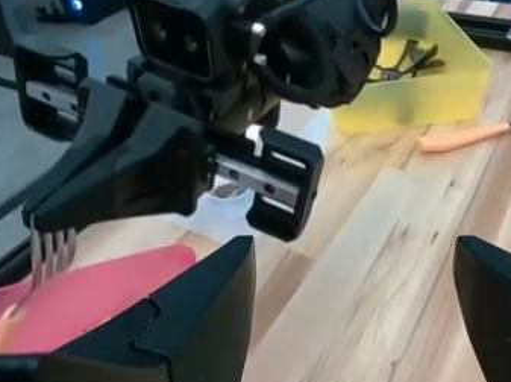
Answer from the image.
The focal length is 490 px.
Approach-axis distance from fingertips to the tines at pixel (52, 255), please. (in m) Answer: 0.095
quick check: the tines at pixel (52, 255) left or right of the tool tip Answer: left
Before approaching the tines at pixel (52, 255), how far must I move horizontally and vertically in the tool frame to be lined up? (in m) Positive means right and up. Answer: (-0.125, -0.054)
